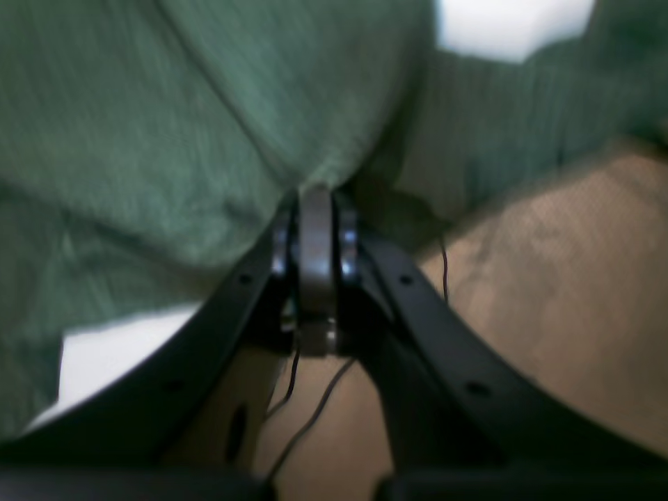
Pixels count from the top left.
The depth of the surface at column 535, row 413 is 0.052 metres.
The photo places the surface at column 149, row 420 at a depth of 0.050 metres.
The estimated depth of the surface at column 509, row 424 from the camera is 0.051 metres.
